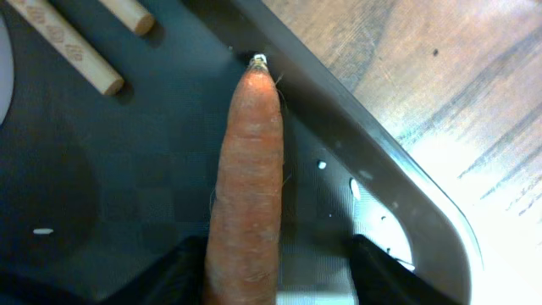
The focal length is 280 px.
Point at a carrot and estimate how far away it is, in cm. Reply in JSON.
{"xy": [241, 258], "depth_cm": 7.5}
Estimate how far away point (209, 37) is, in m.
0.084
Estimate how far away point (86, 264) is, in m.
0.101
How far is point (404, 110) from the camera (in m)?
0.091
